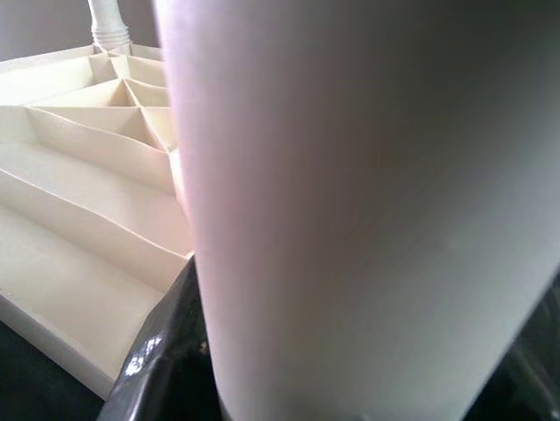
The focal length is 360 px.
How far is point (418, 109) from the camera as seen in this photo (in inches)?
1.59

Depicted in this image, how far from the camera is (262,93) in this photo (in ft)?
0.142

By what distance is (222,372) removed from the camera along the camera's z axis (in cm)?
6.0

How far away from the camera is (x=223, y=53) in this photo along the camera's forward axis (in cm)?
4.3

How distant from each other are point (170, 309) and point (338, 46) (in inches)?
1.99

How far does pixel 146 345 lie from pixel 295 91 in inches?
1.89

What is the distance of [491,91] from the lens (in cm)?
4.0

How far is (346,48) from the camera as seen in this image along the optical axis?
38 mm

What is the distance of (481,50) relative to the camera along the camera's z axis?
3.8cm

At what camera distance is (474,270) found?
5.2 cm

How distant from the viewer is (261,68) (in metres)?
0.042

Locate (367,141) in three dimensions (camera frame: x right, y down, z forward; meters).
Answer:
(0.010, -0.008, 0.042)

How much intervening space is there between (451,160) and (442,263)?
0.60 inches

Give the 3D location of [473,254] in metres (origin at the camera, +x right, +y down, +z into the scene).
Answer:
(0.027, 0.006, 0.050)

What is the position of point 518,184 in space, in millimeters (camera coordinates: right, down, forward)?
(31, -3, 46)

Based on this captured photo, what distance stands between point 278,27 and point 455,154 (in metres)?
0.026

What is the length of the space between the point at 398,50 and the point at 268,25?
0.015m
